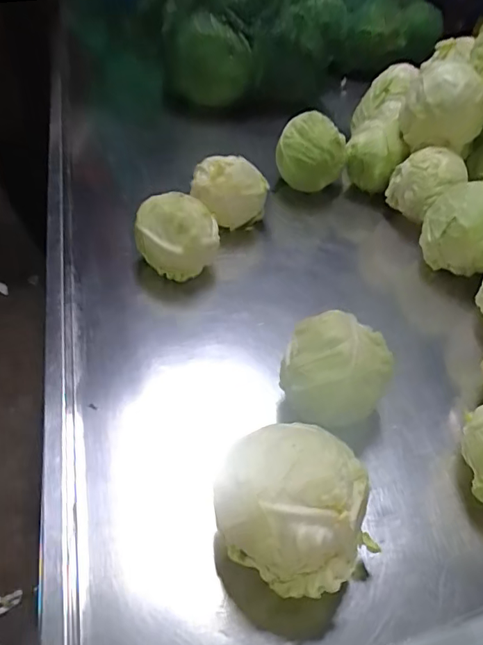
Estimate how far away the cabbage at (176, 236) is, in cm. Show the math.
Edge pixels: (176, 191), (176, 282)
True size ≈ 12.0 cm
Size in the image = 282 - 191 = 91 px
Focal length ≈ 500 px
Distance from the camera = focal length · true size / size in the image = 500 · 12.0 / 91 = 65.9 cm
